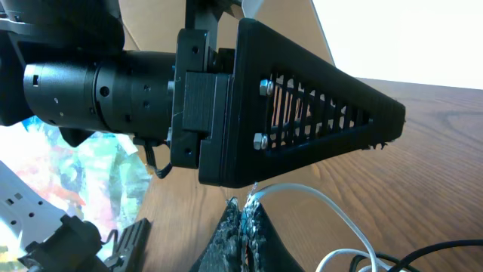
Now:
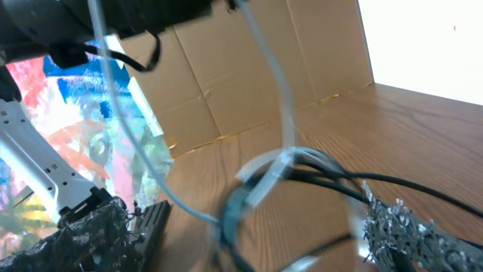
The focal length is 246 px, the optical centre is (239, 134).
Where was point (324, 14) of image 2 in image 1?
[282, 15]
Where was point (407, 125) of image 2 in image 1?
hidden
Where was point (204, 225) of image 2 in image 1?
[186, 237]
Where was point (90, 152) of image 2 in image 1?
[61, 180]
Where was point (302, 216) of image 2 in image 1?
[280, 212]
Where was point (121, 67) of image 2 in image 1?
hidden
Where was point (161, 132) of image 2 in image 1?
[135, 149]
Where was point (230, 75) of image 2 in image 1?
hidden
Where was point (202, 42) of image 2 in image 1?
hidden
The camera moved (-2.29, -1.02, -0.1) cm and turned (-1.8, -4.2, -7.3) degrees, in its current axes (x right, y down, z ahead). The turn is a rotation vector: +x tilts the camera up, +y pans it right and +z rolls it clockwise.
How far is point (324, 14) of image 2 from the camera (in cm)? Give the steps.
Match in image 1: (282, 15)
Lens distortion: small
Corrected for the turn = (282, 15) rotated by (1.8, 4.2, 7.3) degrees = (318, 11)
Shift in x = 318 - 324 = -6 px, too small to triangulate
Depth by eye: about 82.1 cm
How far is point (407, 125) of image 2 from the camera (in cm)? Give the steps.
Match in image 1: hidden, so can't triangulate
Depth by eye: about 55.1 cm
